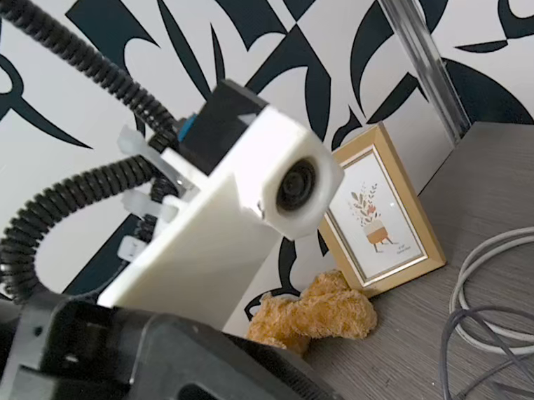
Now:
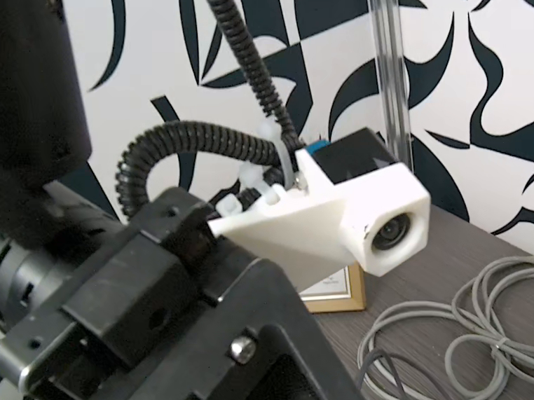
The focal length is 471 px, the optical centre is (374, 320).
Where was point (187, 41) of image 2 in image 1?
[196, 82]
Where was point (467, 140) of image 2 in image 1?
[502, 36]
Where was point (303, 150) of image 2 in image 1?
moved
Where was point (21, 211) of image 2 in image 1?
moved
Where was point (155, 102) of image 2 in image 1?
hidden
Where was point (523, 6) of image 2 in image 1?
out of view
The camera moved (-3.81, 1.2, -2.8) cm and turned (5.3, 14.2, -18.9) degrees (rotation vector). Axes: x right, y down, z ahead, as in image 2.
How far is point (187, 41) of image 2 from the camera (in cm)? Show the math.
In image 1: (196, 82)
Lens distortion: small, but non-square pixels can throw off triangulation
Depth by eye ≈ 58.3 cm
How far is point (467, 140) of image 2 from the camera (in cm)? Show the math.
In image 1: (502, 36)
Lens distortion: small, but non-square pixels can throw off triangulation
Depth by eye ≈ 73.2 cm
